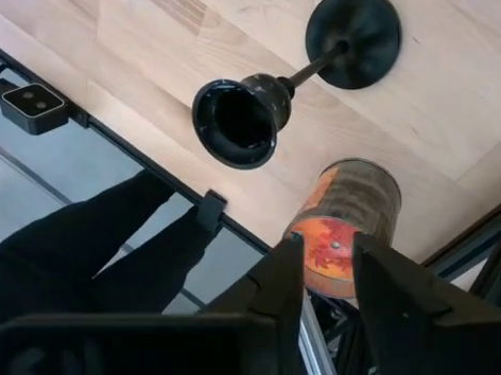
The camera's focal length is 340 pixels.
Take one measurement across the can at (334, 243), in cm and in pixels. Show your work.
True size ≈ 11.7 cm
Endpoints: (308, 286), (381, 168)
Size in the image = √((381 − 308)² + (286 − 168)²) = 139 px
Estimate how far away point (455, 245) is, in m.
0.302
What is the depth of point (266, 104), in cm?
11.6
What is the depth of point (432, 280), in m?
0.071
